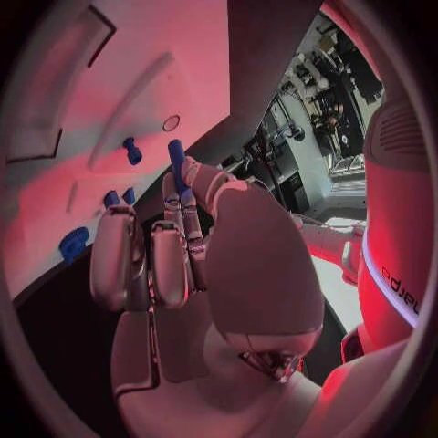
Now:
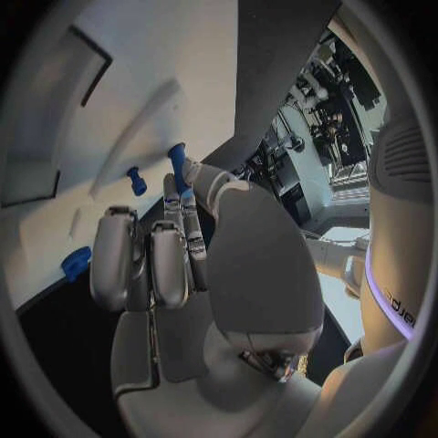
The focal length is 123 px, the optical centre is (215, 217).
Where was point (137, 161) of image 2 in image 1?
[133, 131]
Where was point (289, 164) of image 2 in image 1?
[288, 153]
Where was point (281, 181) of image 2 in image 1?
[280, 168]
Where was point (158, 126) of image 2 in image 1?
[154, 96]
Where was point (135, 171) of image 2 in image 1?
[131, 141]
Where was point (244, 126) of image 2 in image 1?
[240, 106]
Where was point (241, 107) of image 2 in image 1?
[236, 84]
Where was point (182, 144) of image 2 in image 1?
[178, 117]
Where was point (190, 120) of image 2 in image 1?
[185, 93]
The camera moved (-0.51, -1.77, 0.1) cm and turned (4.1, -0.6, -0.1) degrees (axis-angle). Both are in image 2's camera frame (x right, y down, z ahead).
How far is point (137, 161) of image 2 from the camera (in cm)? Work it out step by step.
In image 1: (133, 131)
Lens distortion: too large to triangulate
Depth ≈ 9.5 cm
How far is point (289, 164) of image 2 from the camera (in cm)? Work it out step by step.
In image 1: (288, 153)
Lens distortion: too large to triangulate
Depth ≈ 114.8 cm
